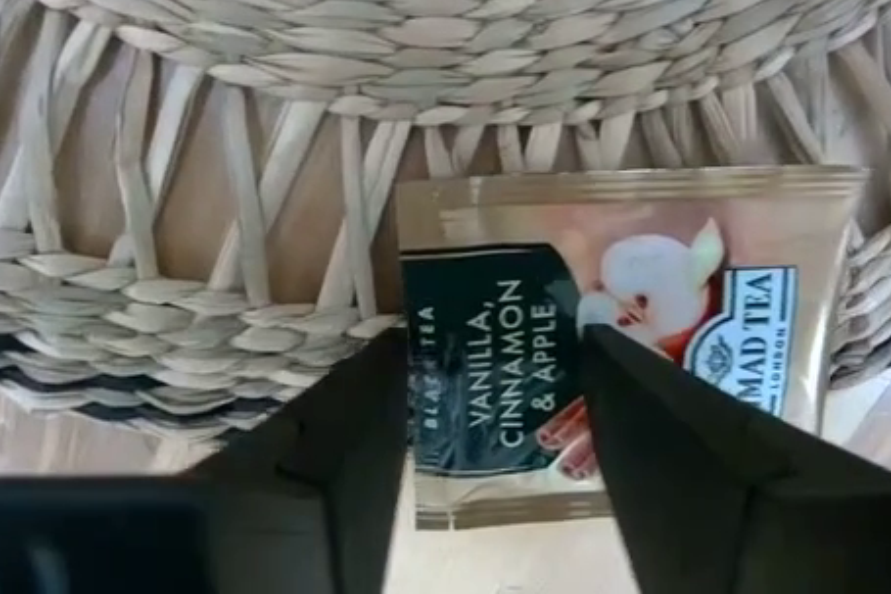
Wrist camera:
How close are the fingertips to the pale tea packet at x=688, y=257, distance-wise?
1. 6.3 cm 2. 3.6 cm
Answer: 2. 3.6 cm
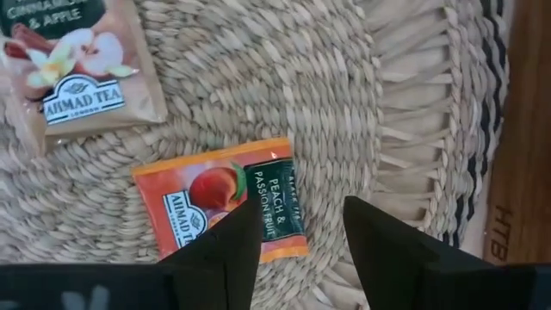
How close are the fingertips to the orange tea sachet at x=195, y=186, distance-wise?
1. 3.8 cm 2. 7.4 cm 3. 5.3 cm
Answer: 3. 5.3 cm
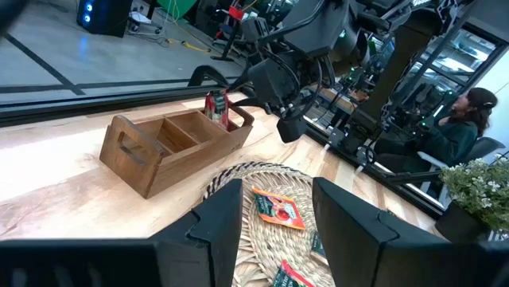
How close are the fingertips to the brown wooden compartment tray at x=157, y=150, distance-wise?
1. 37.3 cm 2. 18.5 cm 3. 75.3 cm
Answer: 2. 18.5 cm
